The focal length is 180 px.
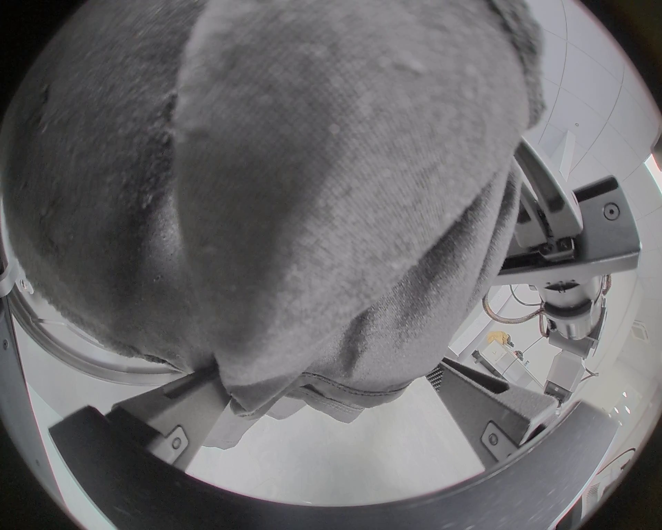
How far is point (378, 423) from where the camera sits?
0.535 metres

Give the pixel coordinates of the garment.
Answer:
(310,172)

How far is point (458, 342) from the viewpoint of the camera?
4.459 ft

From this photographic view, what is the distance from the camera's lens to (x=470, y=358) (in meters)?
1.612

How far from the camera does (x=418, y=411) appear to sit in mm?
681

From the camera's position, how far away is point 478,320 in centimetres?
128.8

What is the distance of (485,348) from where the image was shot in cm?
159.8
